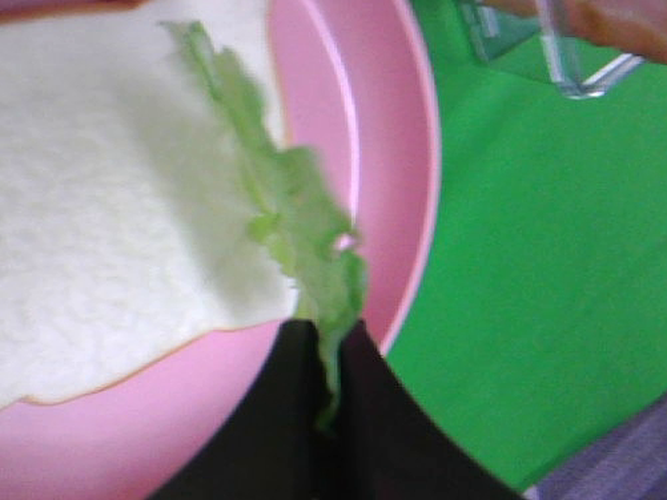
camera to pixel (479,197) distance pls
10.7 in
Find the distance between pixel (565,145) and the camera.
11.3 in
Pixel (341,472) and pixel (505,317): which one is nearer to the camera?
pixel (341,472)
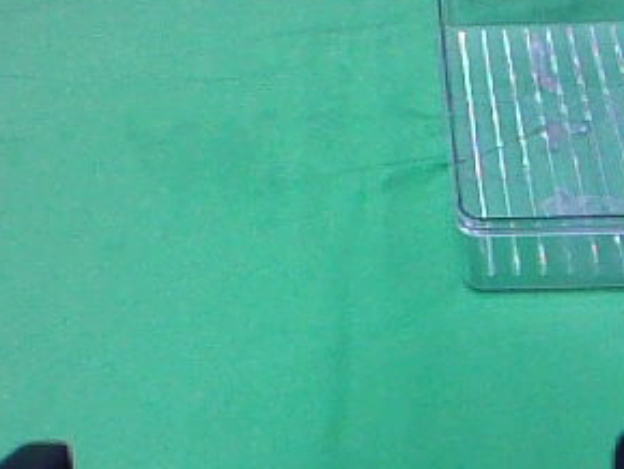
camera to pixel (332,319) distance pls
17.2 in
Find the distance between pixel (489,452) and the camera.
15.5 in
Pixel (183,390) and pixel (594,155): which one is nearer to the camera?
pixel (183,390)
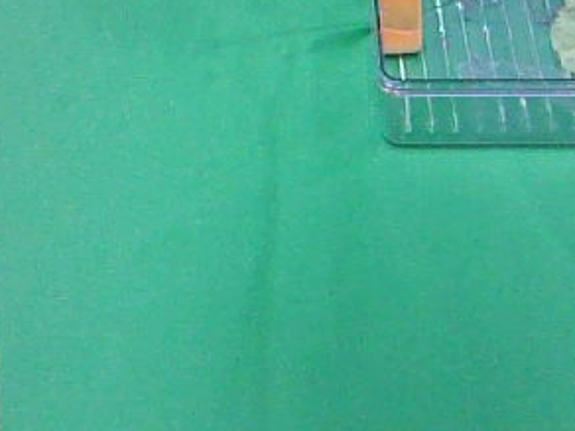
camera to pixel (182,67) distance pls
18.5 in
Find the distance between pixel (260,67) and the camera.
18.5 in
Pixel (193,203) and pixel (32,0): which one is nearer to the camera?
pixel (193,203)
